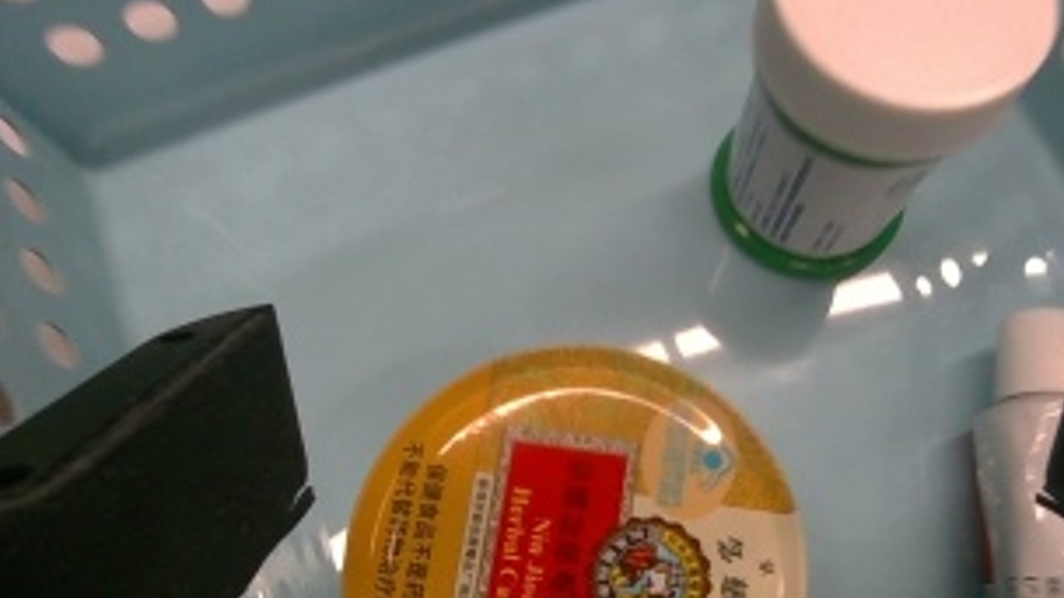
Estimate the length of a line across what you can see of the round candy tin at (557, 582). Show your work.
Real span ≈ 6.9 cm
Edges: (344, 582), (803, 582)
Span in the image = 803 - 344 = 459 px
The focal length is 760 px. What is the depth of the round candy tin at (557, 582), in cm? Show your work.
Depth = focal length * real span / span in the image = 760 * 6.9 / 459 = 11.4 cm
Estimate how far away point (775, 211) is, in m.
0.14
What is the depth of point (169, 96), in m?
0.16
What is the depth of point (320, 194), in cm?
15.8
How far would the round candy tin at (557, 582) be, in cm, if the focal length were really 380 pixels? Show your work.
Depth = focal length * real span / span in the image = 380 * 6.9 / 459 = 5.7 cm
